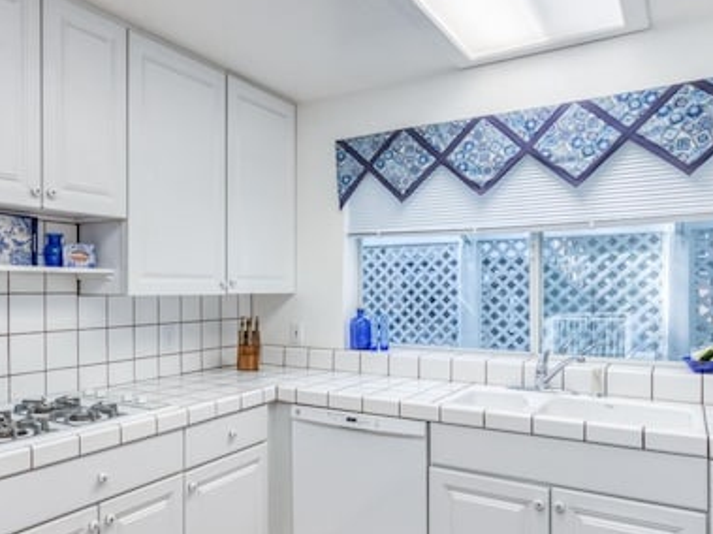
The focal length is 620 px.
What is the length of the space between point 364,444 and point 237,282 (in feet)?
3.13

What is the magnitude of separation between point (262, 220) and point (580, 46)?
5.03 ft

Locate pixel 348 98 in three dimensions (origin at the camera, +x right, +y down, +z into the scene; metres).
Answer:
(-0.05, -0.84, 3.18)

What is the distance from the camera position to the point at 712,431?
194 centimetres

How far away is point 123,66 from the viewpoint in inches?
88.0

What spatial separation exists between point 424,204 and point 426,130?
333mm

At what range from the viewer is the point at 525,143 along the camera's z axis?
2.73 metres

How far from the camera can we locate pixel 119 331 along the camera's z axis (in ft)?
8.24

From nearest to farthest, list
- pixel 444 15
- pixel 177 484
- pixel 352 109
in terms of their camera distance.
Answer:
1. pixel 177 484
2. pixel 444 15
3. pixel 352 109

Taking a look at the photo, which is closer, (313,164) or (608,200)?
(608,200)

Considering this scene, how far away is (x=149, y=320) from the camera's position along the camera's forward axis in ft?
8.77

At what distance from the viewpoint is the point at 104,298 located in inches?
96.2

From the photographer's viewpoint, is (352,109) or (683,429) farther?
(352,109)

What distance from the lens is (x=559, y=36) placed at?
258cm

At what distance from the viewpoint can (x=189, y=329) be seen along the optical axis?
2.91 meters

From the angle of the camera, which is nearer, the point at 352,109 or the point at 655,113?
the point at 655,113

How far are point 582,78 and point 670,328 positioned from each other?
1.05m

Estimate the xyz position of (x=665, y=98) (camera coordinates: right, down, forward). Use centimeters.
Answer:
(112, -61, 248)

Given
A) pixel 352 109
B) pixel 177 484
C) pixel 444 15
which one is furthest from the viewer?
pixel 352 109

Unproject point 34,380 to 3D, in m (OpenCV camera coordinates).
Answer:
(-1.20, 0.42, 2.14)

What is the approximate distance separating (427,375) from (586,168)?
1078 mm

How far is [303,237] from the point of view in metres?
3.25

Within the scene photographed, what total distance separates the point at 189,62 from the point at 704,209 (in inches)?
81.2
